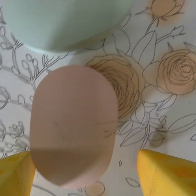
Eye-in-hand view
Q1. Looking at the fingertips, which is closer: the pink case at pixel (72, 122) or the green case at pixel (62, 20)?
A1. The pink case — that one's closer.

